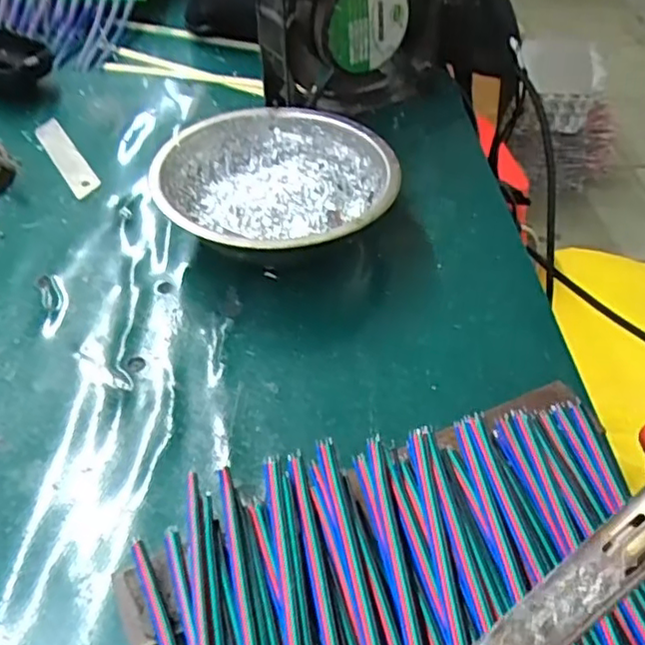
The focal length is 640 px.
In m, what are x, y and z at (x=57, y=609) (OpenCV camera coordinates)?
(-0.091, 0.098, 0.219)

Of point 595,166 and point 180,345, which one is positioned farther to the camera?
point 595,166

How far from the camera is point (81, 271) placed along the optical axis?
34.3cm

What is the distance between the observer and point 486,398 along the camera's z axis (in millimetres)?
285

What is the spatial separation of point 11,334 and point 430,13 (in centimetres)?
34.8

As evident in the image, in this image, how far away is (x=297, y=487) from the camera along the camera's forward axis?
221 millimetres

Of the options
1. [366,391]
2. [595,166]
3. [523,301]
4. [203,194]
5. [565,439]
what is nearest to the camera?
[565,439]

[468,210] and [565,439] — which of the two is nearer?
[565,439]

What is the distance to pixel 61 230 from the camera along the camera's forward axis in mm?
368

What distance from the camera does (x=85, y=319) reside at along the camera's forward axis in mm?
317

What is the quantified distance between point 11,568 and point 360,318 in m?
0.18

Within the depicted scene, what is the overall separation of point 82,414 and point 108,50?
0.38 meters

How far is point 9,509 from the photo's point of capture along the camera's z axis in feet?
0.80

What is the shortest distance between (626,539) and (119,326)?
241mm

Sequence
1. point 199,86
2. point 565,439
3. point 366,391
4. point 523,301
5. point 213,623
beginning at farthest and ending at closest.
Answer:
1. point 199,86
2. point 523,301
3. point 366,391
4. point 565,439
5. point 213,623

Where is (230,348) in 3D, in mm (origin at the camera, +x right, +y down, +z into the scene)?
(-44, 13, 303)

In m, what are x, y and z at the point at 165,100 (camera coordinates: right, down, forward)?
(-0.117, -0.166, 0.478)

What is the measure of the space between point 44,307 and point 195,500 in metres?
0.16

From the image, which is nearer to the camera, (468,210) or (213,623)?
(213,623)

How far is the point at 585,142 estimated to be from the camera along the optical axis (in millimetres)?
1605

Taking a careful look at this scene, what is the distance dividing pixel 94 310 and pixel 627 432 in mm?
804

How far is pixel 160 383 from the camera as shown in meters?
0.29

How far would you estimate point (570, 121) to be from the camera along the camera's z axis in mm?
1522
